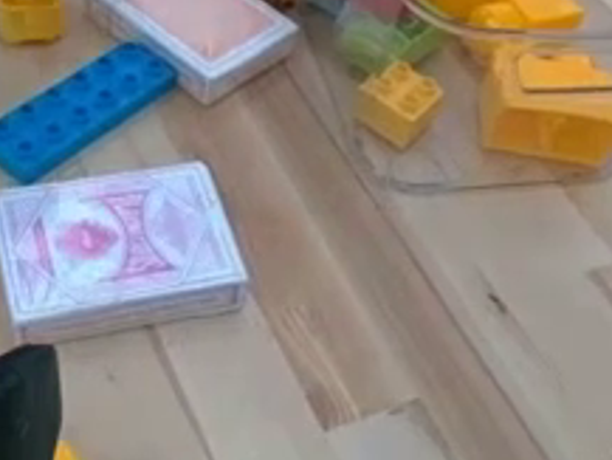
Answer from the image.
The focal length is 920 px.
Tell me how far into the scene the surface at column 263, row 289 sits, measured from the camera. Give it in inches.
~15.3 in

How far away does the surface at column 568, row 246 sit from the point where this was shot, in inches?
~17.3 in

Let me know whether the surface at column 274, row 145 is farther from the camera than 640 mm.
no

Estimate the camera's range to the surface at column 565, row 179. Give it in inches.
~18.4 in

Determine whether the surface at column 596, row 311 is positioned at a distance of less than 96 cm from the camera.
yes

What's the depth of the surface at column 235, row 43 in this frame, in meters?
~0.458 m

